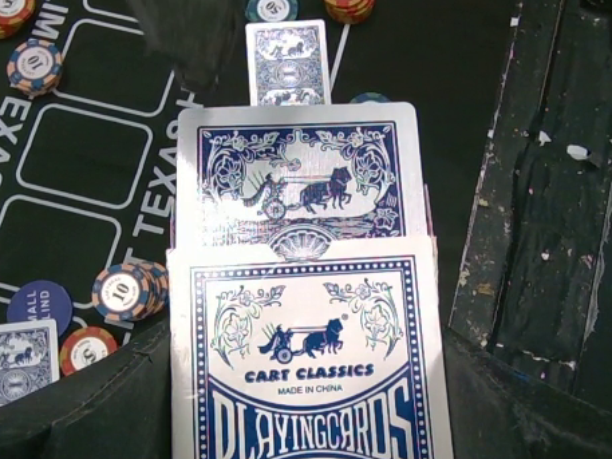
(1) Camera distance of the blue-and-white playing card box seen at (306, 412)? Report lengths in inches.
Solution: 4.5 inches.
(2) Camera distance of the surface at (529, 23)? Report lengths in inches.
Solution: 17.7 inches.
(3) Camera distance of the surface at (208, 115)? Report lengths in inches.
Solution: 5.5 inches.
